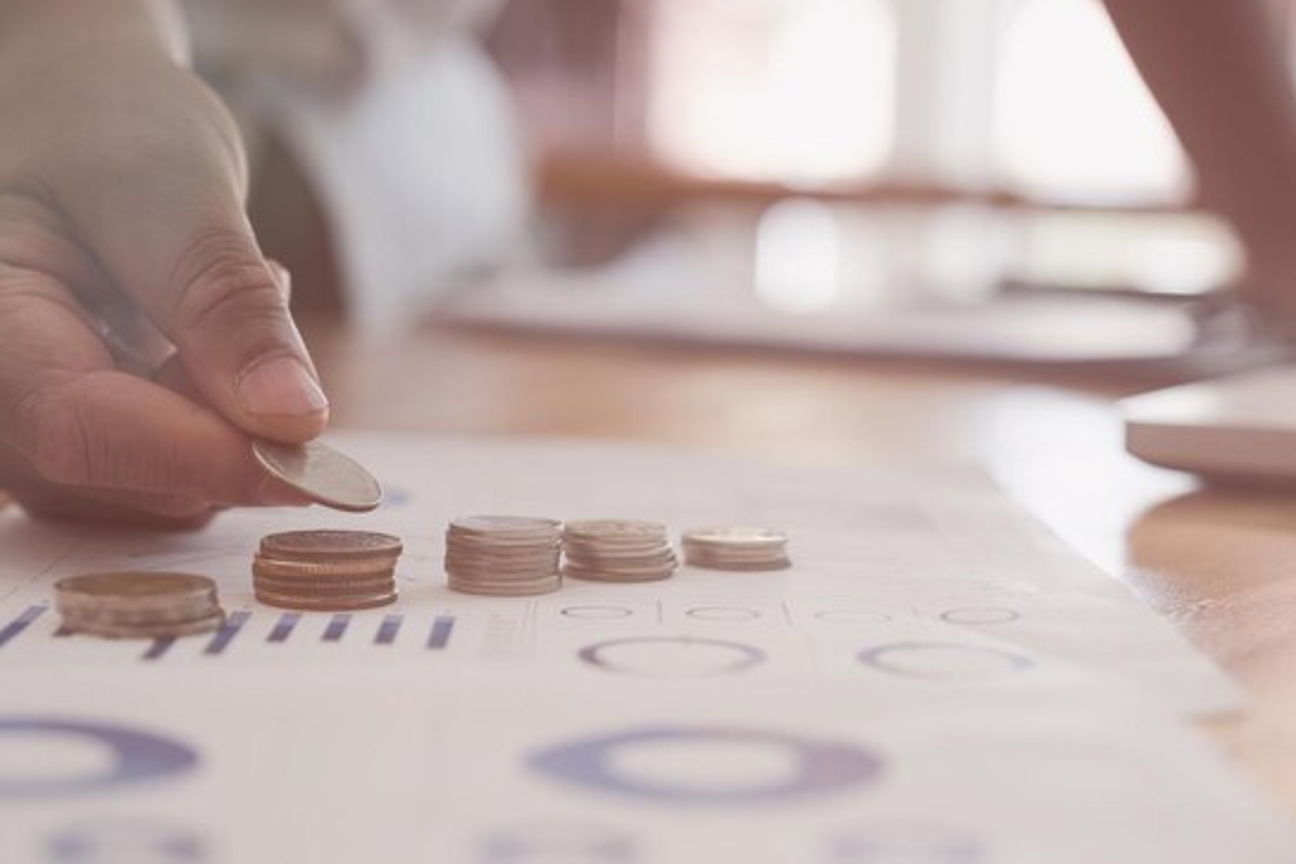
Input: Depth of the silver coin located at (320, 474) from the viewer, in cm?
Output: The depth is 49.4 centimeters.
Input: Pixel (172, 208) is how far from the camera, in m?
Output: Roughly 0.519 meters.
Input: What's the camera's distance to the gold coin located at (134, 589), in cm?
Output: I'd estimate 45.3 centimeters.
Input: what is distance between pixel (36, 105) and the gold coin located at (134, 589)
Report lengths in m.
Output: Looks like 0.134 meters.
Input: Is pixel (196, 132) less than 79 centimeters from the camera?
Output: Yes.
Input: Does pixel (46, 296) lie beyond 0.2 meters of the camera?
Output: Yes.
